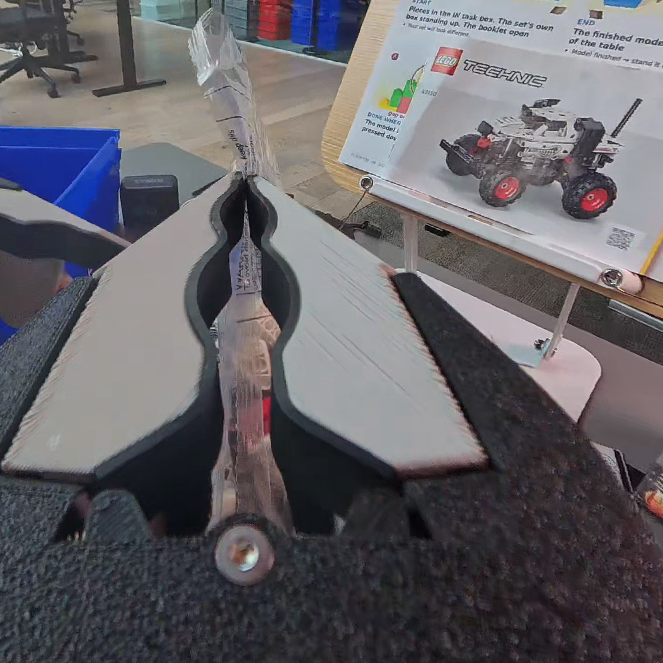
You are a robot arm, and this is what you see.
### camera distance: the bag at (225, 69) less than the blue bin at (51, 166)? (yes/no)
yes

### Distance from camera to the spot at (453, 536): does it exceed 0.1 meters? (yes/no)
no

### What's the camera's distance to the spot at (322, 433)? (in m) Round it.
0.07

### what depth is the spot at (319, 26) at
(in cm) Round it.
432

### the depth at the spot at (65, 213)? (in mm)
165

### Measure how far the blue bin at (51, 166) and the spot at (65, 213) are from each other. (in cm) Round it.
53

